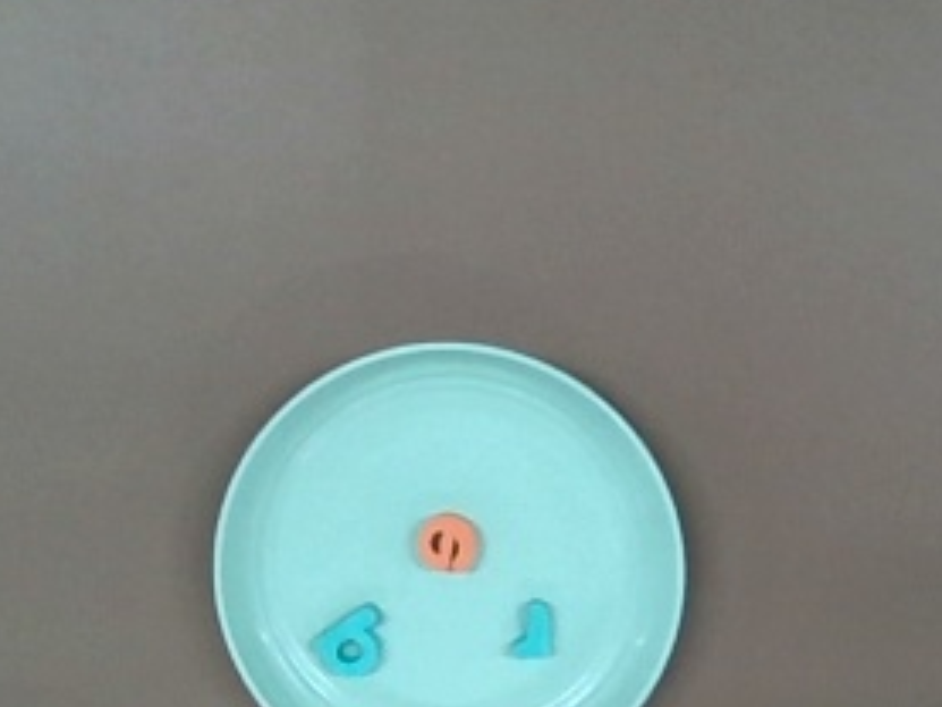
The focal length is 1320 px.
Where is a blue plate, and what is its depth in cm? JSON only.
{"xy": [440, 671], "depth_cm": 58.6}
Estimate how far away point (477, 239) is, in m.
0.555
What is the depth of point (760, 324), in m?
0.559
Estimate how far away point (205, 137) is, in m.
0.550
